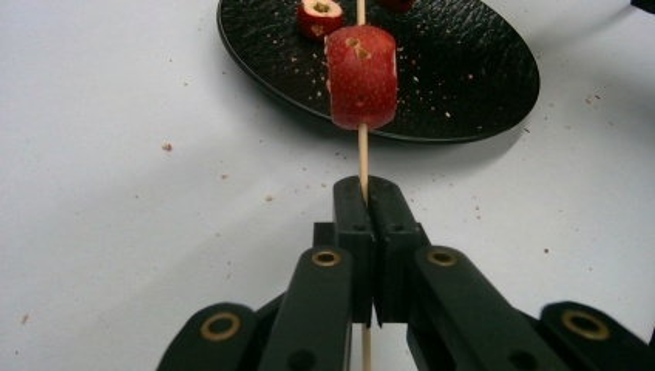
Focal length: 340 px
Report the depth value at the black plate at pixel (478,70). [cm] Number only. 22.3
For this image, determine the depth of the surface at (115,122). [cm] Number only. 16.4
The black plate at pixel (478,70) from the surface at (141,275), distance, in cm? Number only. 22.7
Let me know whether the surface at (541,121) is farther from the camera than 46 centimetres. No.
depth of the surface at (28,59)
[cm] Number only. 18.0
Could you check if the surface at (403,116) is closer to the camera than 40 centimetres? Yes.
